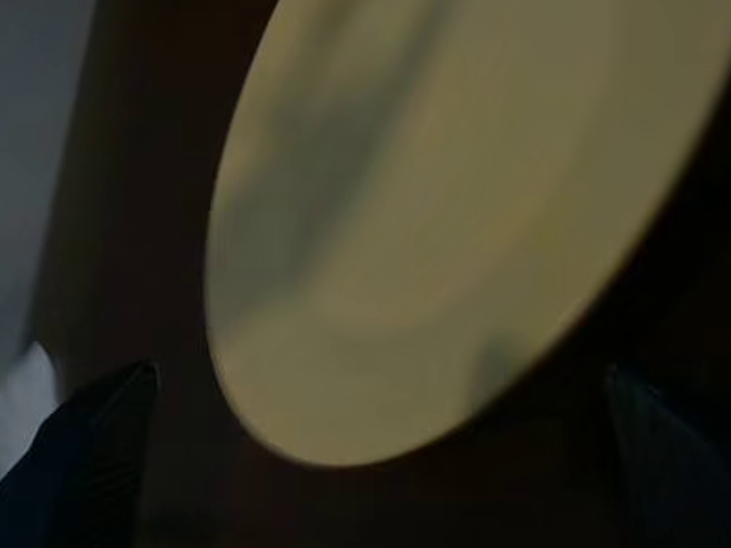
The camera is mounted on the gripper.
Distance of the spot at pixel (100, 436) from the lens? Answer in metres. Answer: The spot at pixel (100, 436) is at a depth of 0.081 m.
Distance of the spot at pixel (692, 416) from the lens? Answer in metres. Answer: The spot at pixel (692, 416) is at a depth of 0.091 m.
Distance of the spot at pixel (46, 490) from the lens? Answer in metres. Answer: The spot at pixel (46, 490) is at a depth of 0.071 m.
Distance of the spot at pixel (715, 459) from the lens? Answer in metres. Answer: The spot at pixel (715, 459) is at a depth of 0.083 m.
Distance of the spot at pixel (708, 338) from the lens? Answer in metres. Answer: The spot at pixel (708, 338) is at a depth of 0.127 m.
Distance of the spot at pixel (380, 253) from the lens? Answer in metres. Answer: The spot at pixel (380, 253) is at a depth of 0.206 m.
